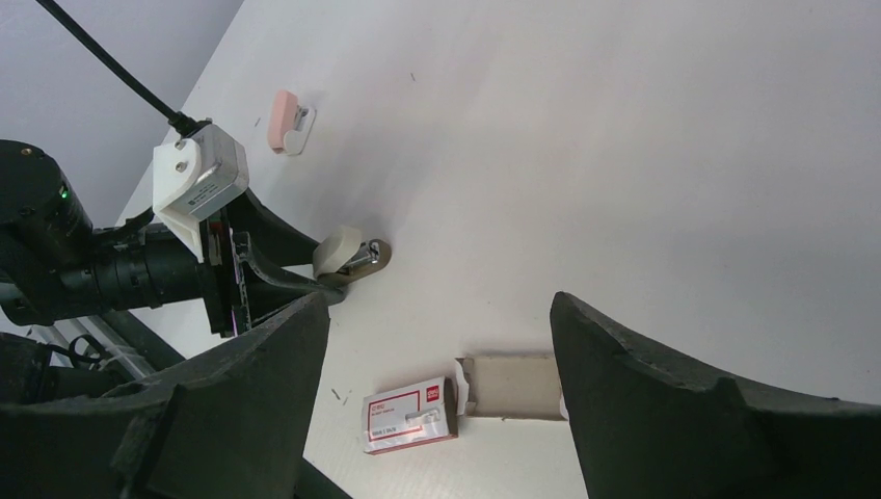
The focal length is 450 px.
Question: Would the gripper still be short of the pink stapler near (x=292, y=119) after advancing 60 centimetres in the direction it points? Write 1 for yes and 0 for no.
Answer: 0

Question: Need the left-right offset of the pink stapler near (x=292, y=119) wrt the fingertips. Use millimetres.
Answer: Just about 160 millimetres left.

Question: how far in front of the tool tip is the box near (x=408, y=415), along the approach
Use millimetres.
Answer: 20 millimetres.

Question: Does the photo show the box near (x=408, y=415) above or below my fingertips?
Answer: In the photo, the box near (x=408, y=415) is below the fingertips.

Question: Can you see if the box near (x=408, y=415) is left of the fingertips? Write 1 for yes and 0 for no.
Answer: 1

